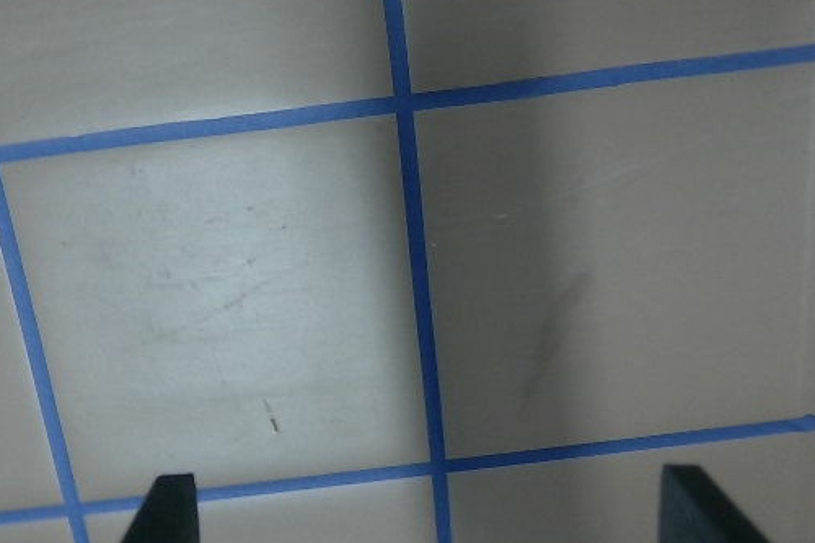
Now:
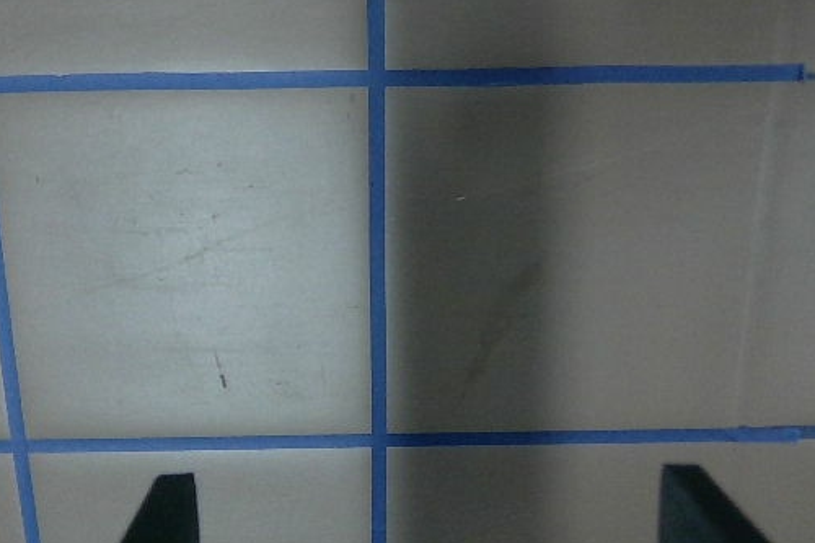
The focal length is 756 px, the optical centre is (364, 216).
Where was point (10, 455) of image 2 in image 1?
[65, 520]
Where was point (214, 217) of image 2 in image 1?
[249, 262]
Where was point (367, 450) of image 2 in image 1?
[427, 479]
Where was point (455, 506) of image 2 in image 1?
[523, 524]
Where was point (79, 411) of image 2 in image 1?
[131, 470]
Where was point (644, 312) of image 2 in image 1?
[700, 311]
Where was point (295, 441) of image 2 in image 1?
[354, 476]
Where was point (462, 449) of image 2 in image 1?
[524, 467]
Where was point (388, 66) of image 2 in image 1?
[414, 89]
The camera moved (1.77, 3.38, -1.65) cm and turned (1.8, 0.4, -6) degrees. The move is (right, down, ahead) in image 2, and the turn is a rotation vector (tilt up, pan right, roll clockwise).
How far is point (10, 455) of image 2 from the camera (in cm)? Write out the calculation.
In image 1: (65, 520)
Lens distortion: small
Without the rotation = (65, 520) rotated by (-1.8, -0.4, 6) degrees = (23, 515)
Disparity in y = 515 − 455 = 60 px
Pixels from centre = 515 − 216 = 299 px
Depth = (focal length × move down − pixels from centre × move ahead) ÷ disparity = (756 × 3.38 − 299 × (-1.65)) ÷ 60 = (2555.28 − (-493.35)) ÷ 60 = 3048.63 ÷ 60 = 50.8 cm
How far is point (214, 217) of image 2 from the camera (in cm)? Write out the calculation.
In image 1: (249, 262)
Lens distortion: small
Without the rotation = (249, 262) rotated by (-1.8, -0.4, 6) degrees = (238, 273)
Disparity in y = 273 − 217 = 56 px
Pixels from centre = 273 − 216 = 57 px
Depth = (focal length × move down − pixels from centre × move ahead) ÷ disparity = (756 × 3.38 − 57 × (-1.65)) ÷ 56 = (2555.28 − (-94.05)) ÷ 56 = 2649.33 ÷ 56 = 47.3 cm
